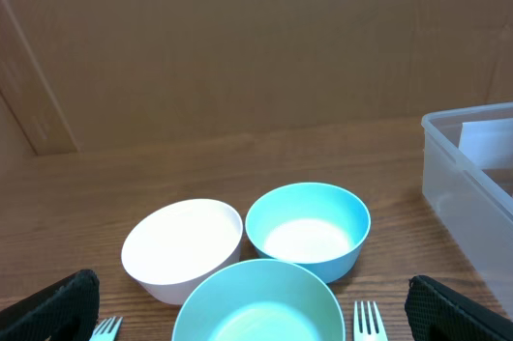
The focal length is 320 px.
**Question:** How far in front of the end effector tip, along its axis, is the green bowl located at <264, 304>?
**Answer:** ~12.5 centimeters

**Question:** Gripper needs to go left or right to reach the fork located at <105, 332>?
**Answer:** left

**Question:** Is the teal cup located at <309, 217> less than 20 centimeters away from the gripper tips or not?
**Answer:** no

